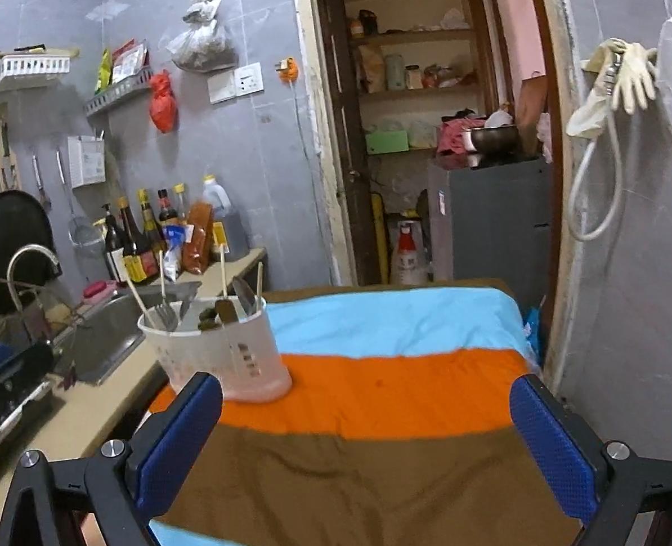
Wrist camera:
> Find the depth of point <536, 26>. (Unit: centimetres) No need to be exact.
Around 102 centimetres.
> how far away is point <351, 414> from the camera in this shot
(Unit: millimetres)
Around 385 millimetres.
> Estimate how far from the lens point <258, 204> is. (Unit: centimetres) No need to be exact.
Around 100 centimetres.
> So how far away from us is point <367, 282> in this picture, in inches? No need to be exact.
Around 74 inches.
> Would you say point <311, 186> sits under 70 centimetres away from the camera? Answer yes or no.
No.
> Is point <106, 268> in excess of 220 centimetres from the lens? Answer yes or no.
No.
